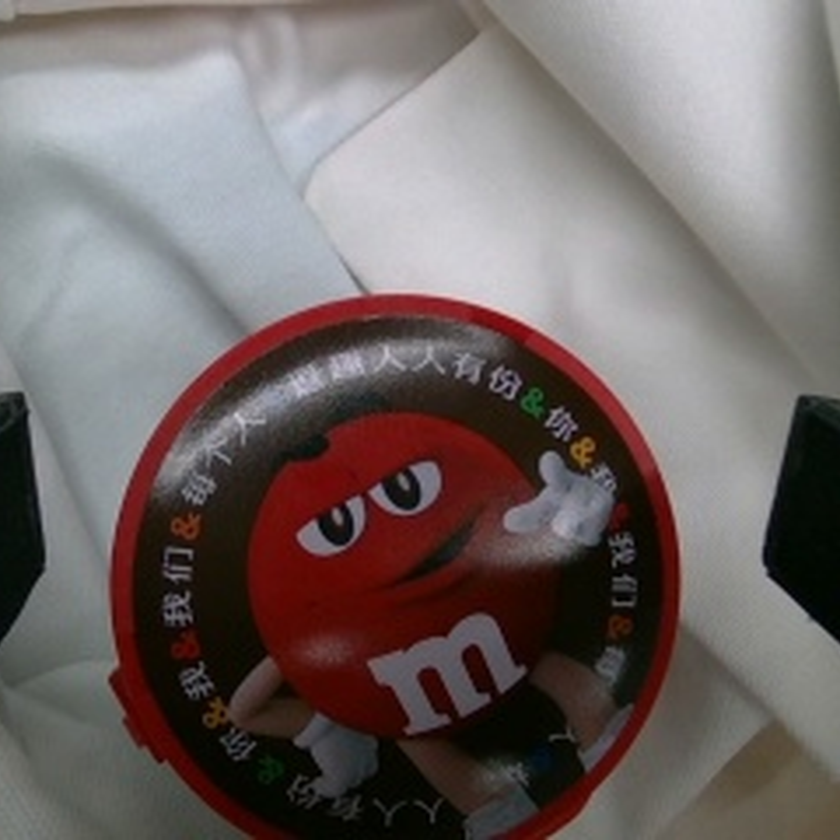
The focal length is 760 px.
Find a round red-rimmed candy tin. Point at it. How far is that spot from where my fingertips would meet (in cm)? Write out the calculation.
Where the fingertips would meet: at (421, 433), depth ≈ 11.2 cm
Round red-rimmed candy tin: at (397, 554), depth ≈ 8.2 cm
Ahead = object depth - fingertip depth = 8.2 - 11.2 = -3.0 cm
Right of the fingertips ≈ -0.5 cm
Down from the fingertips ≈ 1.2 cm
Straight-line distance = sqrt(ahead^2 + right^2 + down^2) = sqrt((-3.0)^2 + (-0.5)^2 + 1.2^2) = 3.3 cm
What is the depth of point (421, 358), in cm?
8.5
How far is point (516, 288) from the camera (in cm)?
16.4
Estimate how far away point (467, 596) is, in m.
0.08
